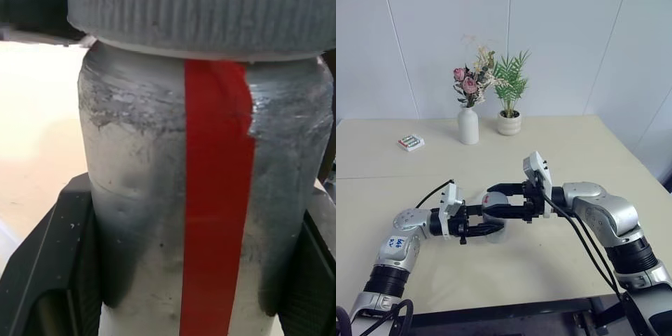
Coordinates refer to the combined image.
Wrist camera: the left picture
> distance from camera to the jar at x=204, y=212 in centimeters?
6.0cm
> Check: the surface at x=103, y=188 nearer than 10cm to camera? (Y/N)
Y
> Tell me the distance from the viewpoint to the surface at x=88, y=239. Use centimeters.
6.7cm
> Based on this photo, what's the distance between the jar at x=204, y=212 and the surface at x=268, y=305 in centimeters?
3.0cm
